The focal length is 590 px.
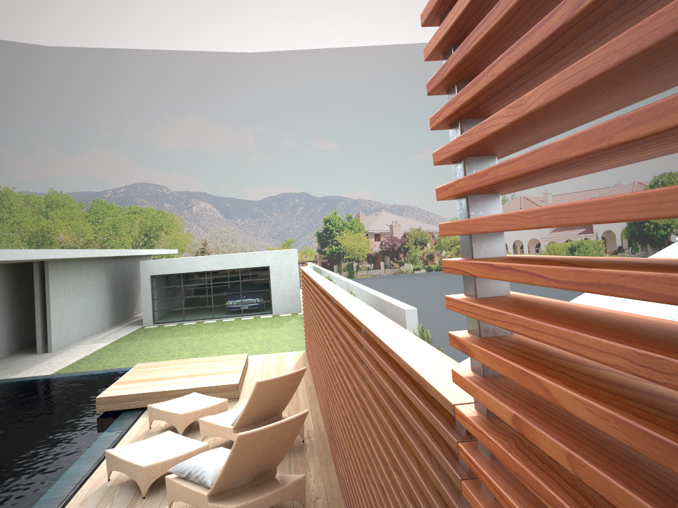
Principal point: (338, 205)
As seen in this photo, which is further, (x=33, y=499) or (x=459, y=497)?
(x=33, y=499)

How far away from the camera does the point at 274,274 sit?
84.5 ft

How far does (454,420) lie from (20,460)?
6765mm

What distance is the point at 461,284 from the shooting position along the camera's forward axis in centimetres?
3947

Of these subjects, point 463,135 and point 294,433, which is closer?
point 463,135

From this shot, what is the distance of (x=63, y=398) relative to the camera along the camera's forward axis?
948 cm

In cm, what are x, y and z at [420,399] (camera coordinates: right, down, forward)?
(24, 59, 176)

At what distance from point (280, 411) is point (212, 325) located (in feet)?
56.9

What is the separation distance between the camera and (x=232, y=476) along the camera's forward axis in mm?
4498

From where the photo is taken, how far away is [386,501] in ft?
8.66

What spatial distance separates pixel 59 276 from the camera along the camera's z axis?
65.8 ft

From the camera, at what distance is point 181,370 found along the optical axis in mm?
9758

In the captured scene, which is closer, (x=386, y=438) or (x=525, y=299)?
(x=525, y=299)

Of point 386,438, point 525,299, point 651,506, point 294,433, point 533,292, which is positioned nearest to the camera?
point 651,506

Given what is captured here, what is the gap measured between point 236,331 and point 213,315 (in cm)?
504

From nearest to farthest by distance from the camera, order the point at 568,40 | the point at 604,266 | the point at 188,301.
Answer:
the point at 604,266
the point at 568,40
the point at 188,301

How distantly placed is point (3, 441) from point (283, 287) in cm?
1850

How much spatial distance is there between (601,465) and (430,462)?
3.40ft

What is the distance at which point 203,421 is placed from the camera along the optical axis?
21.5ft

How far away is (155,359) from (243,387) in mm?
7827

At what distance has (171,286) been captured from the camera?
1001 inches

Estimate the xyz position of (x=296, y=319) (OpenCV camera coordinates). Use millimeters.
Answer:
(-1682, 4529, 23046)

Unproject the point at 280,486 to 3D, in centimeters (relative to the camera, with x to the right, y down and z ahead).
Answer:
(-46, 222, 462)
